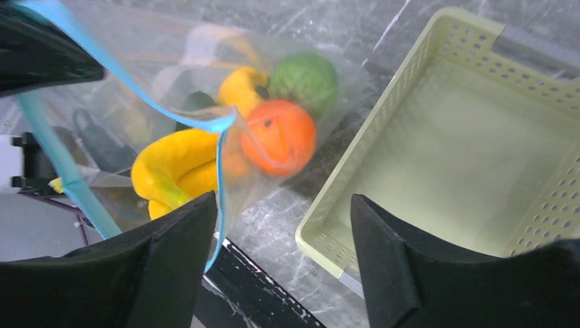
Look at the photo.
How far should the hand move laterally to line up with the orange ball (cm)? Answer in a sentence.
=> The left/right gap between the gripper fingers and the orange ball measures 1.0 cm left.
Left or right: where is the pale green perforated basket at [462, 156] relative to the jaws? Answer in a sentence.
=> With the gripper as reference, the pale green perforated basket sits to the right.
Is the orange ball still farther away than 20 cm along the line the tool tip is pointing? Reply YES or NO.
=> NO
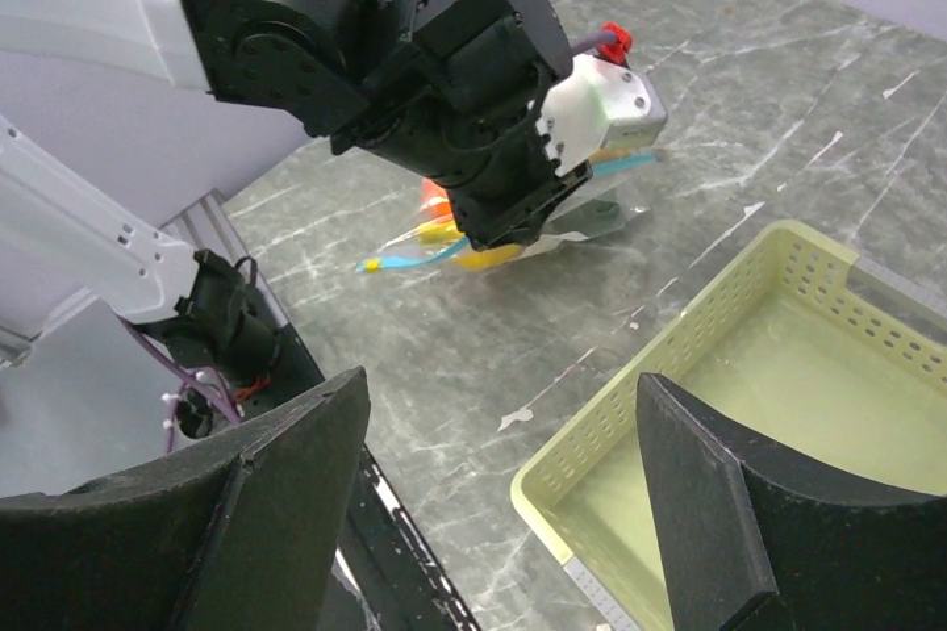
How far should the hand move laterally to line up with the basket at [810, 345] (cm)? Answer in a sentence.
=> The left/right gap between the gripper fingers and the basket measures 23.9 cm right.
Is the basket still farther away than 10 cm along the line the tool tip is pointing? Reply YES or NO.
=> YES
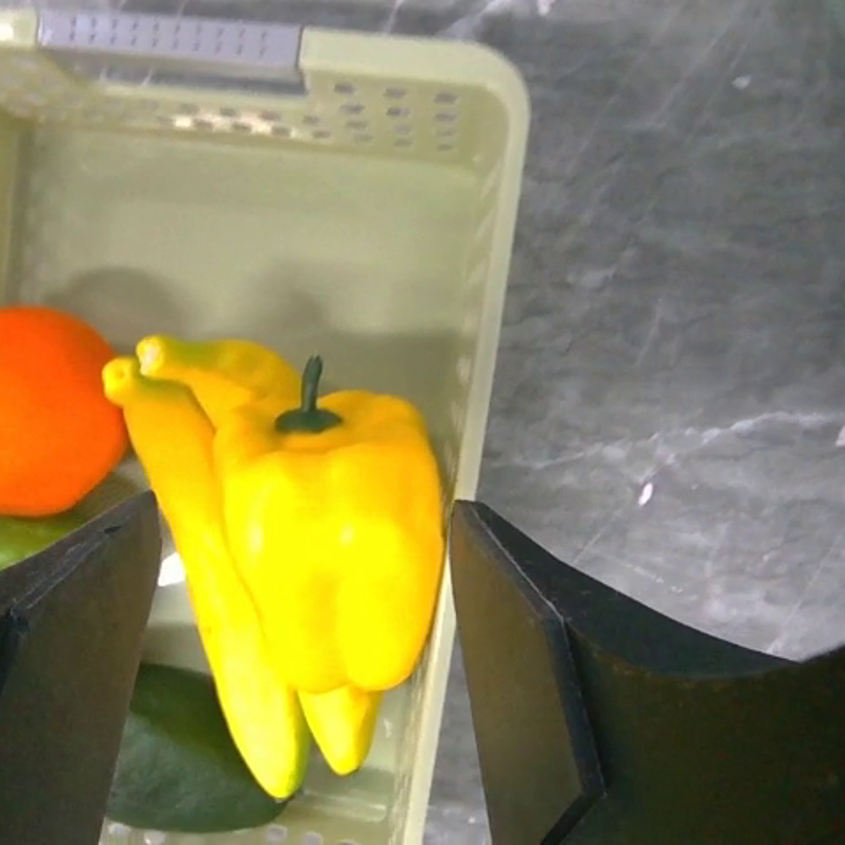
How far should the hand move laterally to line up with the basket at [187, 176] (cm)? Answer in a sentence.
=> The left/right gap between the gripper fingers and the basket measures 5.4 cm left.
Is the basket still farther away than 40 cm along the line the tool tip is pointing? Reply YES or NO.
=> NO
